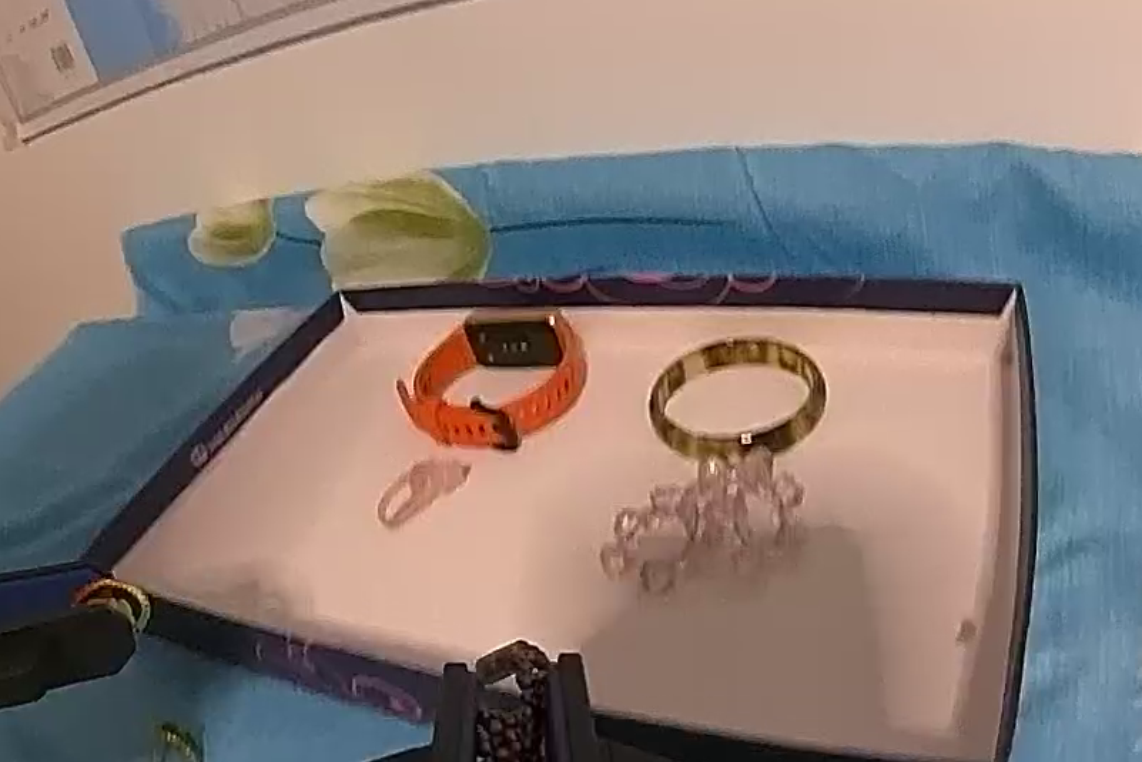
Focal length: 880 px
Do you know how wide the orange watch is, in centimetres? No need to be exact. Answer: 7
